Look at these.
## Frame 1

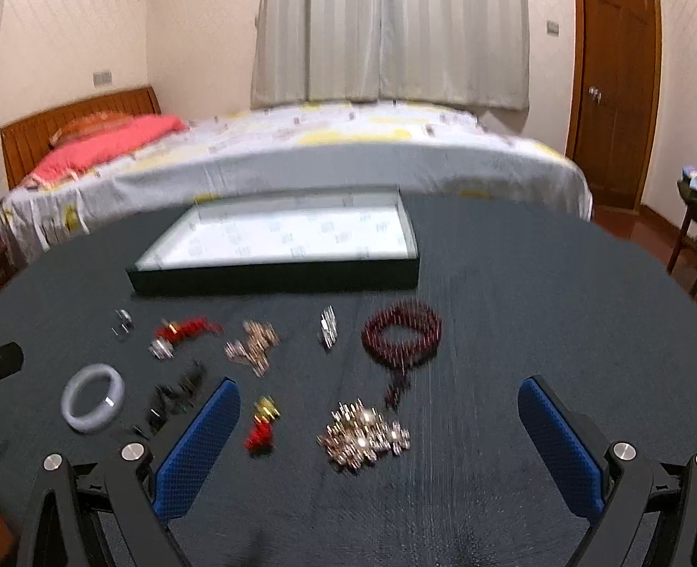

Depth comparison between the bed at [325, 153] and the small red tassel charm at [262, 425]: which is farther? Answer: the bed
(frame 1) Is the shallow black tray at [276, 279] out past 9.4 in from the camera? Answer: yes
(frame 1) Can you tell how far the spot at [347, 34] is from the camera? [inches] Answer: 60.8 in
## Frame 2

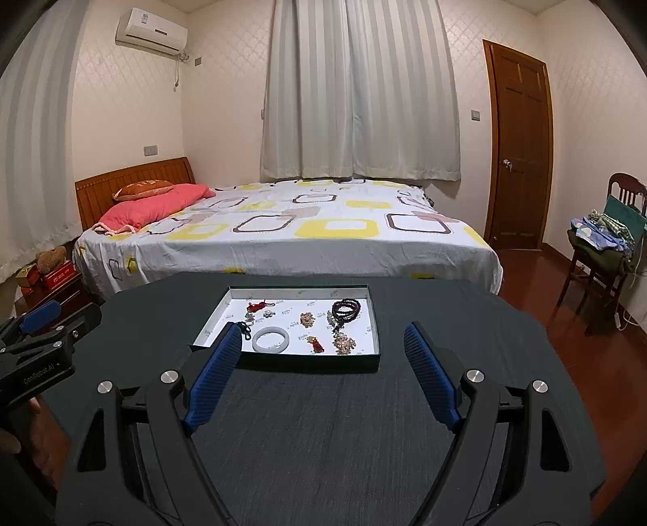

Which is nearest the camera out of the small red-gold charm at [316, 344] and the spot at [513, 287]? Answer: the small red-gold charm at [316, 344]
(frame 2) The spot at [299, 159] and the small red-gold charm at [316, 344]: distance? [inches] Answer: 72.2 in
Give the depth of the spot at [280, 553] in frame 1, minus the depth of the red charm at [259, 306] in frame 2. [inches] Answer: -15.9 in
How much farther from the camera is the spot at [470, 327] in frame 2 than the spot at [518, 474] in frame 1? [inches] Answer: 10.9 in
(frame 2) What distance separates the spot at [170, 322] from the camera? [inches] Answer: 19.5 in
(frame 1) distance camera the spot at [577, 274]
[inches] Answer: 12.9 in
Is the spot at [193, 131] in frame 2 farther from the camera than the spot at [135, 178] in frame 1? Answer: yes
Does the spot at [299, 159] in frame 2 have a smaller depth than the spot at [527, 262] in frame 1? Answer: no
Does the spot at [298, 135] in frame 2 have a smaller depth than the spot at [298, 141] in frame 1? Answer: no
